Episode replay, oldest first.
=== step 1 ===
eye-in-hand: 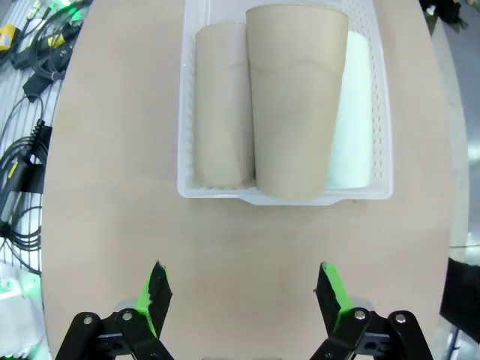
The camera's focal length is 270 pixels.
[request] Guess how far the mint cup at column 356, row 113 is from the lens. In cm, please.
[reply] 24 centimetres
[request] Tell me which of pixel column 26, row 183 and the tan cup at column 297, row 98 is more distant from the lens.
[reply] pixel column 26, row 183
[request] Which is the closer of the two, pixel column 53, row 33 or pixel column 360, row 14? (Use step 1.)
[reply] pixel column 360, row 14
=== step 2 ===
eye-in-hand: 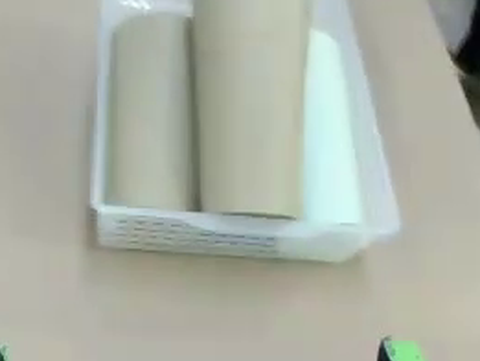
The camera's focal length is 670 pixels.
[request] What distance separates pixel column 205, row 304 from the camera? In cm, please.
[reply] 46 centimetres
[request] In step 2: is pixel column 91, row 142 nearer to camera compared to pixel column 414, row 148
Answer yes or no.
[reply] yes
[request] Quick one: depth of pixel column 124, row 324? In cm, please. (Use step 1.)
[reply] 8 centimetres
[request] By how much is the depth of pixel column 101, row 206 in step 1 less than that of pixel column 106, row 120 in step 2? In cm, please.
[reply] 15 centimetres
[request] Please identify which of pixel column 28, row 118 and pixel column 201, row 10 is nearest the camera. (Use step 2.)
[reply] pixel column 201, row 10
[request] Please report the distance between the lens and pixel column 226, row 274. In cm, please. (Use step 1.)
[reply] 31 centimetres
